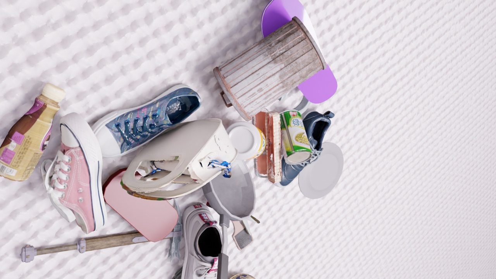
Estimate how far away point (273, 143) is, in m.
0.845
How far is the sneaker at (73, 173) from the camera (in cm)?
62.5
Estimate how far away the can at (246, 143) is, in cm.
77.9
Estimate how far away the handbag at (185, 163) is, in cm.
66.1
